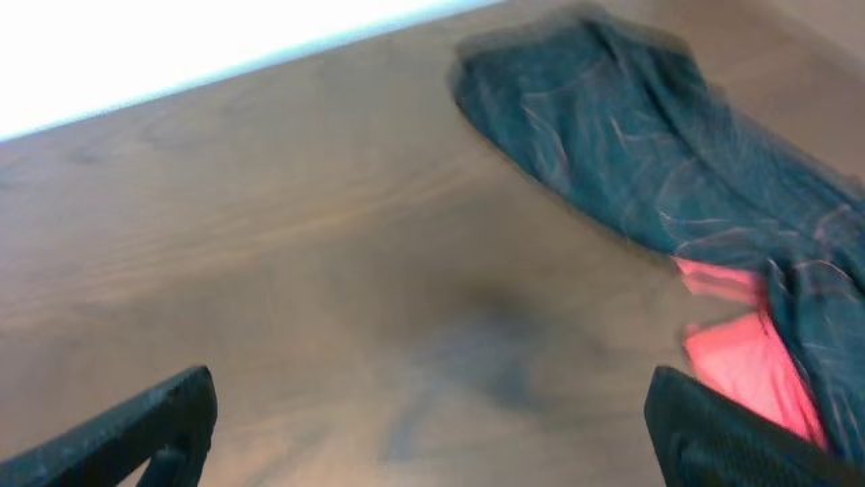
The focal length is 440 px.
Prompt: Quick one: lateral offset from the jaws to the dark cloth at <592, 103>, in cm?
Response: 15.7 to the right

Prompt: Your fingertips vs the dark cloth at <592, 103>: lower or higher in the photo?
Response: lower

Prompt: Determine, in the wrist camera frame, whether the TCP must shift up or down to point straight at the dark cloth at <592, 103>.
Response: up

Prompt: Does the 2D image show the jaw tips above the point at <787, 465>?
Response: yes

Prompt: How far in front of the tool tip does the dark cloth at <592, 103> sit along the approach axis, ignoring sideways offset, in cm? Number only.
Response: 37.2

